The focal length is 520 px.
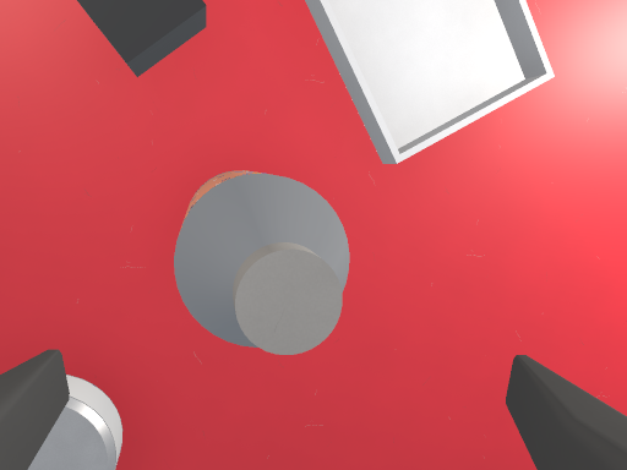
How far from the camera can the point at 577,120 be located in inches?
14.79

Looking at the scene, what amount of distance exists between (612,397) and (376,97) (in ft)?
1.000

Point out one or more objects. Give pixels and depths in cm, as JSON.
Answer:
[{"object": "tray", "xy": [430, 64], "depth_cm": 34.4}, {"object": "block", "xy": [146, 27], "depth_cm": 26.8}, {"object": "bottle", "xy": [274, 277], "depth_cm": 14.1}, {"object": "can", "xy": [82, 432], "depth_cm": 29.8}]

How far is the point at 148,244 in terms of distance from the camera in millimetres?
325

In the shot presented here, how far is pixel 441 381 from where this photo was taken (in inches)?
15.00

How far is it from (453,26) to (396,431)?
28.6 cm

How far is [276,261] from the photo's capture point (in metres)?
0.141

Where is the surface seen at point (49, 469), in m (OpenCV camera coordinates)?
(-0.151, 0.134, 0.296)

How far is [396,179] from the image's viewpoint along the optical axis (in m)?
0.353

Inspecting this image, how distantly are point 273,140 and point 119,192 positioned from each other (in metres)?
0.101

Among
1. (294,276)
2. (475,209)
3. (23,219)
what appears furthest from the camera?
(475,209)

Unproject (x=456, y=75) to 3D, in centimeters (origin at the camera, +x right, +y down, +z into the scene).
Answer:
(9.6, -10.7, 34.9)

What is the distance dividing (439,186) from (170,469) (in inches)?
10.39

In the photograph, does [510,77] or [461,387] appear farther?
[461,387]

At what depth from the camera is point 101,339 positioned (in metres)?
0.327

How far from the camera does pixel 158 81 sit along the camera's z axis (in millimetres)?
314

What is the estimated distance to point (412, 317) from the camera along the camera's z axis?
1.211ft

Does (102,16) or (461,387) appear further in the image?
(461,387)
